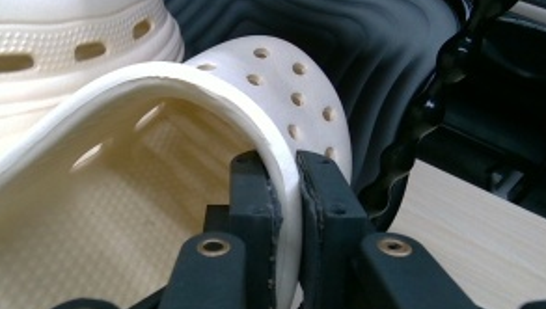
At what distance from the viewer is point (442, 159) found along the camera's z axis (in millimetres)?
1536

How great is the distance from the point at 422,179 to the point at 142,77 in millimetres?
498

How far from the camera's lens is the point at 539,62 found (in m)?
1.124

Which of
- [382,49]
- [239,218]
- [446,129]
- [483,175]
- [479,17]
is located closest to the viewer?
[239,218]

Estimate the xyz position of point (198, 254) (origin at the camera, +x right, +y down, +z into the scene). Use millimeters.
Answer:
(-13, 17, 68)

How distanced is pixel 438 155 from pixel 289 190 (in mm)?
1547

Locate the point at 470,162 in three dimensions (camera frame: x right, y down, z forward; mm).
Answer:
(757, 33, 1615)

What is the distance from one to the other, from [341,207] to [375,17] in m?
0.318

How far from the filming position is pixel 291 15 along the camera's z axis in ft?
1.189

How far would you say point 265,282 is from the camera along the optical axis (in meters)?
0.076

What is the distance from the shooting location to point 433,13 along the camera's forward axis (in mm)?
359

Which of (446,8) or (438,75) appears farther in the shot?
(446,8)

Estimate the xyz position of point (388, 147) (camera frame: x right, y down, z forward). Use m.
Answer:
(0.056, -0.003, 0.204)

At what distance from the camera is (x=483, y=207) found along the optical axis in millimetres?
527

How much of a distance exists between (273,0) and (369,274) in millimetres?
341

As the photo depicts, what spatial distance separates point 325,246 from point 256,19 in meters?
0.319

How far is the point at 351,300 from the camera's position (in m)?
0.075

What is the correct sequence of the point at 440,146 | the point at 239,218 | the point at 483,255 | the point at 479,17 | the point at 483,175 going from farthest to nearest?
the point at 483,175
the point at 440,146
the point at 483,255
the point at 479,17
the point at 239,218

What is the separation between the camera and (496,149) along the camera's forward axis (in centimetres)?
124.6

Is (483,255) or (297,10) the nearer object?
(297,10)

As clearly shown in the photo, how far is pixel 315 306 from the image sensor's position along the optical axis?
0.257 ft

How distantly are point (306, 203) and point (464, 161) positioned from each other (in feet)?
5.440

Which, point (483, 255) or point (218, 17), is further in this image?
point (483, 255)
